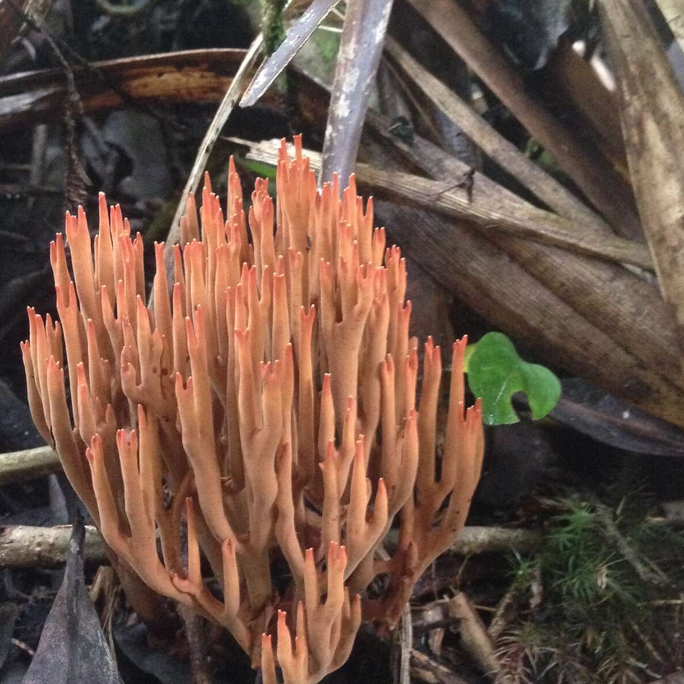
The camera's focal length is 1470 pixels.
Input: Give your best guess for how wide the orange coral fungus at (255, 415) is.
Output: Around 4.1 in.
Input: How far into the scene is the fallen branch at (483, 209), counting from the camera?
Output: Around 15.4 in.
